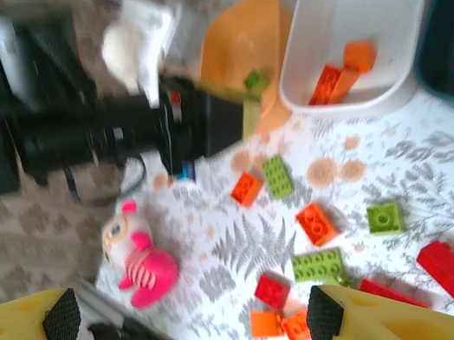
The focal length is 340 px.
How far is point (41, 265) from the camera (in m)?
0.778
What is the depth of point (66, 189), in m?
0.807
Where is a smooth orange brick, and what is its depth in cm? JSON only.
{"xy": [265, 323], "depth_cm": 43.7}
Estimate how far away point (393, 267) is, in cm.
37.1
